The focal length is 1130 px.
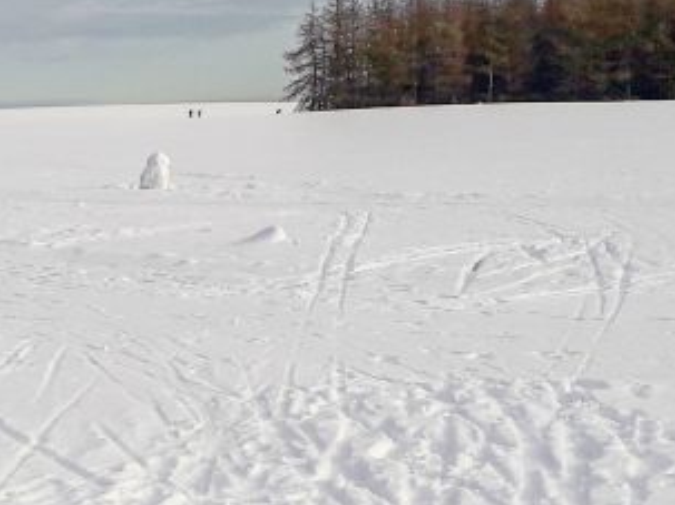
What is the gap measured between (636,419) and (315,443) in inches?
86.8

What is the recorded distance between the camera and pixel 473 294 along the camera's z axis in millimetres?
13477

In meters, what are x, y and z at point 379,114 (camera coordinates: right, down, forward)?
(2.11, -7.76, 65.92)

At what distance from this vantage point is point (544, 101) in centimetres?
7738

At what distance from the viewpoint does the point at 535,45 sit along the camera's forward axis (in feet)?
258

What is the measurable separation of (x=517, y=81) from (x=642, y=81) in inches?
296

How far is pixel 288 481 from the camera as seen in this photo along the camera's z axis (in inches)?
260

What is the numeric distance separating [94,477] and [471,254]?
1037 cm

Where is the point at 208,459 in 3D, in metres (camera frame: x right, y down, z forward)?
(-0.81, 1.29, 7.00)

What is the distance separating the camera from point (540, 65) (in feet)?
259

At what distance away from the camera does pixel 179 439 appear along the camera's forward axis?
742 centimetres

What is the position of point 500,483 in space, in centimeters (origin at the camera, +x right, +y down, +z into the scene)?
(88, 131, 668)

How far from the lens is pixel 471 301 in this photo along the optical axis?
13054 millimetres

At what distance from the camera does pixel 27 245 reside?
701 inches

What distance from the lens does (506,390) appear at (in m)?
8.93
